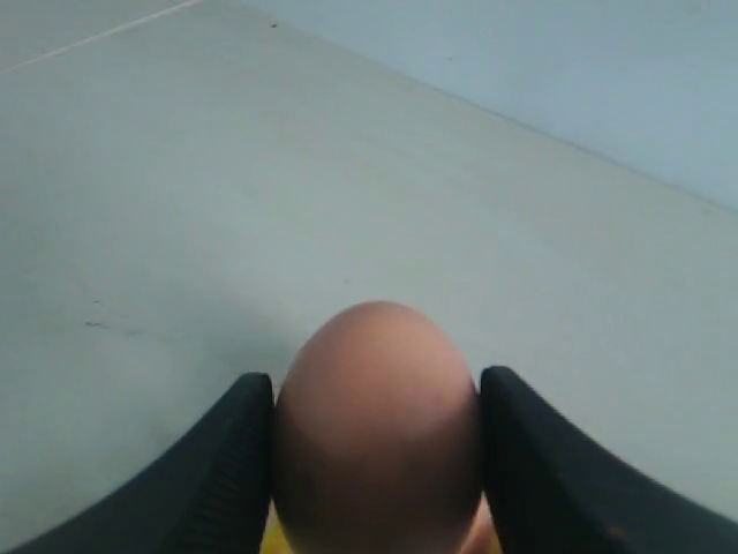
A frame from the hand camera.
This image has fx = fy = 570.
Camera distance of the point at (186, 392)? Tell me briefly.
Close to 0.305 meters.

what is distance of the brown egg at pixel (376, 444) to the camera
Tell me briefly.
Estimated at 0.095 meters.

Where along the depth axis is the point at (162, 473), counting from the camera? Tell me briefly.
Looks like 0.080 meters.

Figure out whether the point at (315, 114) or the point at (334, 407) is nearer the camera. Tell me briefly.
The point at (334, 407) sits closer.

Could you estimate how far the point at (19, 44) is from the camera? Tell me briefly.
The point at (19, 44) sits about 0.618 meters away.

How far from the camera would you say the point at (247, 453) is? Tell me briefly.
Roughly 0.096 meters.

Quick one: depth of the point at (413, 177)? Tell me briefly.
It's 0.435 meters away.

